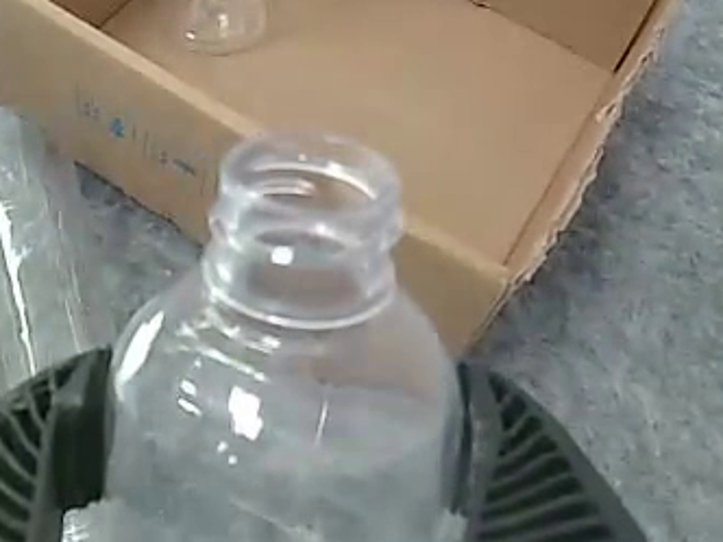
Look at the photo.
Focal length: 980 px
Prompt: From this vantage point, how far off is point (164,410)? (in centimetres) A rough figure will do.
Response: Roughly 12 centimetres.

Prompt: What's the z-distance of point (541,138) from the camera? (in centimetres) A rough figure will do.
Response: Roughly 35 centimetres.

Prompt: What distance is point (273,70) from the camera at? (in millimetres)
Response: Roughly 341 millimetres.

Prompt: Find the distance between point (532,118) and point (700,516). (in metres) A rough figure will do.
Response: Roughly 0.14 metres.

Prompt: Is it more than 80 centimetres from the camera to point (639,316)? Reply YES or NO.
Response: NO.

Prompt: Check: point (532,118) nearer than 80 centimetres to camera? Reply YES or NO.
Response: YES.

